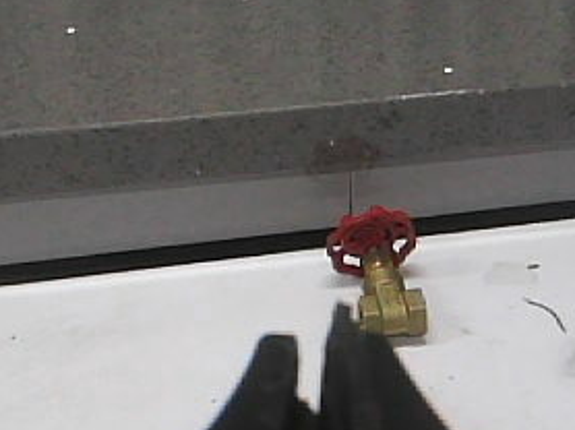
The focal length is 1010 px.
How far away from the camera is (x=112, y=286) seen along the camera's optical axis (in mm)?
594

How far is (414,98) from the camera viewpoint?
57.5cm

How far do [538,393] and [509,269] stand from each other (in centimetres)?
10.7

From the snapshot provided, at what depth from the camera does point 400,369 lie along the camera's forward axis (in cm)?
11.4

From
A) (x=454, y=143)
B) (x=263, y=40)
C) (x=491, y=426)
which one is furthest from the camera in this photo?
(x=263, y=40)

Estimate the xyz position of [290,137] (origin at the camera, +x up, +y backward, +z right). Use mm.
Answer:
(44, -578, 2)

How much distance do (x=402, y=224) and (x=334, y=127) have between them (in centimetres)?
6.9

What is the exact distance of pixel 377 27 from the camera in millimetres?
668

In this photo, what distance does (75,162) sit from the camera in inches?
22.41

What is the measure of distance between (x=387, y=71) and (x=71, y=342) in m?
0.241

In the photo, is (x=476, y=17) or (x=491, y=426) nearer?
(x=491, y=426)

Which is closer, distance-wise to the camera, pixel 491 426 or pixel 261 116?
pixel 491 426

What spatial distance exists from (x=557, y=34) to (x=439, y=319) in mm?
219

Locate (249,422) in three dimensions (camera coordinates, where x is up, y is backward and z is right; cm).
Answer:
(-2.1, -10.2, -0.4)

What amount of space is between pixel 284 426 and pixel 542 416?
408 mm

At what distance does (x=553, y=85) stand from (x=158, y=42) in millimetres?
256

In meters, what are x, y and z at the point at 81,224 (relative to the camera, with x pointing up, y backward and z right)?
(-0.005, -0.594, -0.119)

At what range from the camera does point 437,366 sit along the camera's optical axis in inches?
20.39

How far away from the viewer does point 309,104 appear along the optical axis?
0.572 meters

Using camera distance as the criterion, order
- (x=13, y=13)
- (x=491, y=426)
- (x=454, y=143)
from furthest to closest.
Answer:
(x=13, y=13) > (x=454, y=143) > (x=491, y=426)

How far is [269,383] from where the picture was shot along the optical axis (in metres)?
0.111

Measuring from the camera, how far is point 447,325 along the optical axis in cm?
54.6

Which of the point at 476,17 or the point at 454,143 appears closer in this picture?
the point at 454,143
